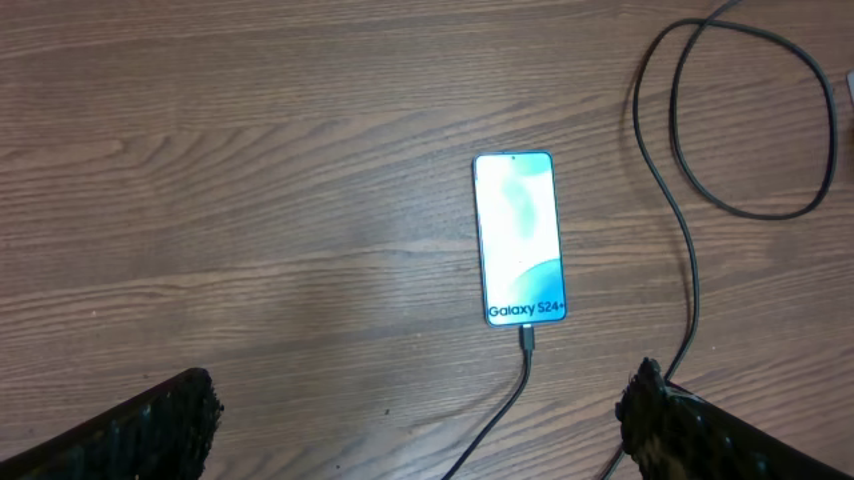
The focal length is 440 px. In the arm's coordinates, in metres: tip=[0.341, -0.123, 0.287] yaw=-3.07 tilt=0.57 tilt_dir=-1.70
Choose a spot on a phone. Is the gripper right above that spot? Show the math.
Phone: pixel (514, 175)
Going straight down, the gripper lands at: (384, 313)
Offset right in the picture: about 0.116 m
Offset up in the picture: about 0.126 m
Picture right, in the arm's axes = (cos(yaw), sin(yaw)) = (cos(-3.07), sin(-3.07)) = (-0.997, -0.072)
Picture up, in the arm's axes = (-sin(yaw), cos(yaw)) = (0.072, -0.997)
Move = offset right * picture right + offset up * picture up = 0.116 * (-0.997, -0.072) + 0.126 * (0.072, -0.997) = (-0.107, -0.134) m
New position = tip + move = (0.341, -0.123) + (-0.107, -0.134) = (0.234, -0.257) m
Length of the move = sqrt((-0.107)^2 + (-0.134)^2) = 0.171 m
Lined up (within 0.02 m)? 0.171 >= 0.02, so no
